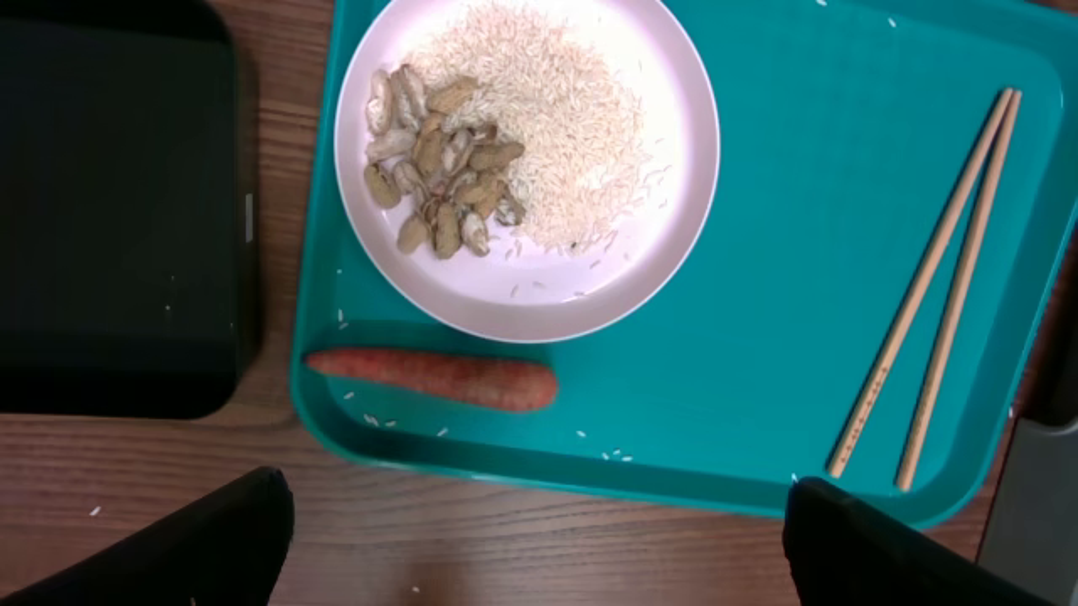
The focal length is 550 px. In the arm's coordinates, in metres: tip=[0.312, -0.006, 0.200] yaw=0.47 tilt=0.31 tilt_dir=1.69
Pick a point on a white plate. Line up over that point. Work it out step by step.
White plate: at (536, 297)
Going straight down, the gripper lands at: (498, 306)
Error right in the picture ≈ 0.021 m
Error up in the picture ≈ 0.005 m
Picture right, in the arm's axes = (cos(yaw), sin(yaw)) = (cos(0.47), sin(0.47)) = (0.892, 0.453)
Picture up, in the arm's axes = (-sin(yaw), cos(yaw)) = (-0.453, 0.892)
Move = error right × picture right + error up × picture up = 0.021 × (0.892, 0.453) + 0.005 × (-0.453, 0.892) = (0.016, 0.014) m
Goal = tip + move = (0.312, -0.006) + (0.016, 0.014) = (0.328, 0.008) m
Length of the move = √(0.016² + 0.014²) = 0.021 m
Lined up already (within 0.02 m)? 0.021 ≥ 0.02, so no
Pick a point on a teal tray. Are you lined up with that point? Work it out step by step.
Teal tray: at (713, 386)
Going straight down, the gripper lands at: (498, 306)
Error right in the picture ≈ 0.124 m
Error up in the picture ≈ -0.049 m
Picture right, in the arm's axes = (cos(yaw), sin(yaw)) = (cos(0.47), sin(0.47)) = (0.892, 0.453)
Picture up, in the arm's axes = (-sin(yaw), cos(yaw)) = (-0.453, 0.892)
Move = error right × picture right + error up × picture up = 0.124 × (0.892, 0.453) + (-0.049) × (-0.453, 0.892) = (0.133, 0.012) m
Goal = tip + move = (0.312, -0.006) + (0.133, 0.012) = (0.445, 0.006) m
Length of the move = √(0.133² + 0.012²) = 0.134 m
Lined up (within 0.02 m)? 0.134 ≥ 0.02, so no
